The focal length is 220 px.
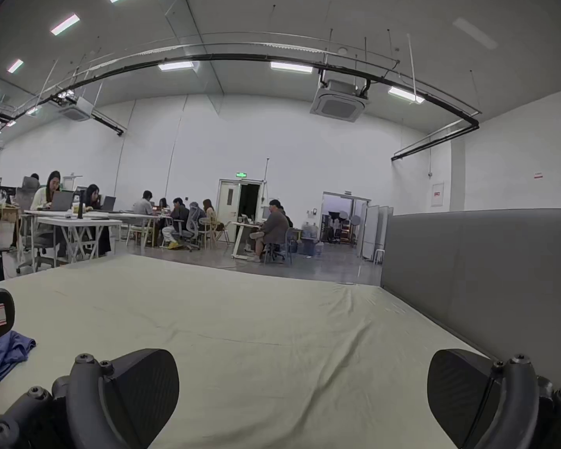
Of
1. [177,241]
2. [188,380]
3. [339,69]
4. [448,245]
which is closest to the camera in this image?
[188,380]

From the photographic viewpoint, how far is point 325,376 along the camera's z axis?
0.444 meters

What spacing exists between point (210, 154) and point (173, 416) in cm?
783.5

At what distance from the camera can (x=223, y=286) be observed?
1097 mm

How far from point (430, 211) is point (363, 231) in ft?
9.347

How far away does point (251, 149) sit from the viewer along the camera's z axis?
287.19 inches

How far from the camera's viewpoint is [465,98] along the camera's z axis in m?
4.209

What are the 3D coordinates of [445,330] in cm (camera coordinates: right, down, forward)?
(67.3, 42.6, 67.0)

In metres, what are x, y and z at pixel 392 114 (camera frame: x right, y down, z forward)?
(3.935, -4.109, 6.783)

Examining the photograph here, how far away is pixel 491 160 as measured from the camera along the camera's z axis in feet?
15.525

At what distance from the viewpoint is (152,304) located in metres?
0.724

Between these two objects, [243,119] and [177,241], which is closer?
[177,241]

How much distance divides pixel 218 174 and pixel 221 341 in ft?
23.875

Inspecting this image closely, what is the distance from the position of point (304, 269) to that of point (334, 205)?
3.915 m

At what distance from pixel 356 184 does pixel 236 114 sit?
4929mm

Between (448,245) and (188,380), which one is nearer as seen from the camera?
(188,380)

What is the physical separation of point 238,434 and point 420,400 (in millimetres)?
399

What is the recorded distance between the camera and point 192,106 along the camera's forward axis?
7.175 m

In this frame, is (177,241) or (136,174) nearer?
(177,241)

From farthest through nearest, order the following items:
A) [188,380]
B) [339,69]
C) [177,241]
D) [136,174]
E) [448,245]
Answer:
[136,174], [177,241], [339,69], [448,245], [188,380]

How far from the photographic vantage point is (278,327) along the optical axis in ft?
2.320

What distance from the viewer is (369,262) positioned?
21.354 ft

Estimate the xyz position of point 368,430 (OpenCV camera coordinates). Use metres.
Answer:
(0.152, 0.375, 0.261)
